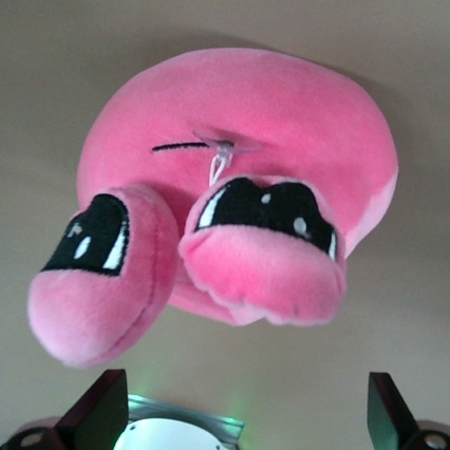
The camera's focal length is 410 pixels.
1. Shift the hand to face the toy at (245, 199): how much over and up or down? Answer in a sentence.
Shift 0.0 cm to the left and 7.3 cm up.
